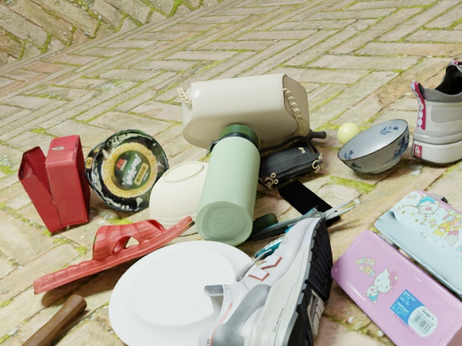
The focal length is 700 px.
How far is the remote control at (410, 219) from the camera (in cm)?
88.4
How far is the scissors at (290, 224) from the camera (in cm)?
93.5
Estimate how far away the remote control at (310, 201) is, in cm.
101.6
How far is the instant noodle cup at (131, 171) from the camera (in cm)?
122.2
